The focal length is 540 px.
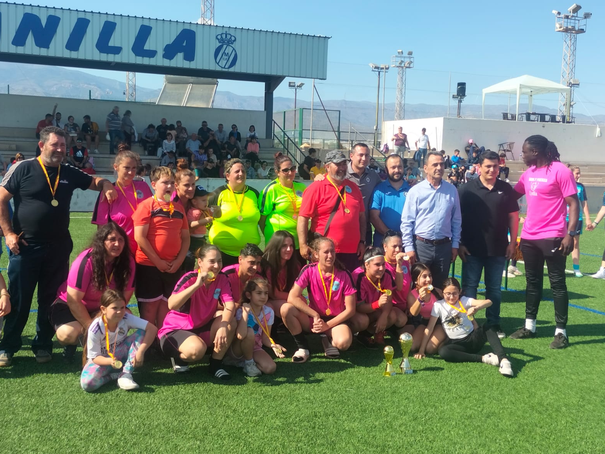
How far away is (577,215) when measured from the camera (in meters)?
5.23

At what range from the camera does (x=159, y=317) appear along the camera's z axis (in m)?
4.80

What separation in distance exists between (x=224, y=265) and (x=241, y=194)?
2.36ft

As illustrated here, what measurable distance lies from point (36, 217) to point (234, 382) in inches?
81.2

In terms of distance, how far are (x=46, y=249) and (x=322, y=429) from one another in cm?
269

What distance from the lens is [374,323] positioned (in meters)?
5.11

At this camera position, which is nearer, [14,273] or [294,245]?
[14,273]

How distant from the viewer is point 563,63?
40.8 metres

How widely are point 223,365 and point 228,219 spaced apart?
1.41m

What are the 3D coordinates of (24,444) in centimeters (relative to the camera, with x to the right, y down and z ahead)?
(-165, 129, 320)

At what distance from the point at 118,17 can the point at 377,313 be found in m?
17.3

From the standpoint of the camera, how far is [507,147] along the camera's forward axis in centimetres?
3017

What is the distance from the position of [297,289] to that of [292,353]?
0.65 metres

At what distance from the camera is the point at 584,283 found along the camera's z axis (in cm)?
832

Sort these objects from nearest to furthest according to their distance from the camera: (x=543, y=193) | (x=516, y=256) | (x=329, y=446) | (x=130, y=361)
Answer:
(x=329, y=446), (x=130, y=361), (x=543, y=193), (x=516, y=256)

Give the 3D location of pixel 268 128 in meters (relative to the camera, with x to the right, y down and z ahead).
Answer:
(-1.39, -4.07, 22.30)

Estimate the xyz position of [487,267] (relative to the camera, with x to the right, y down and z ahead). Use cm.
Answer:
(189, 41, 550)

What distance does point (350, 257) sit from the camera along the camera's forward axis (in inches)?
215

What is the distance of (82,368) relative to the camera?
4.36 metres

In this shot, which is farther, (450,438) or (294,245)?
(294,245)

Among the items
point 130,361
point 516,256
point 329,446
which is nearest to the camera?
point 329,446

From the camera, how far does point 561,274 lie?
533cm

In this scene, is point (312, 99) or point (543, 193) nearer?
point (543, 193)
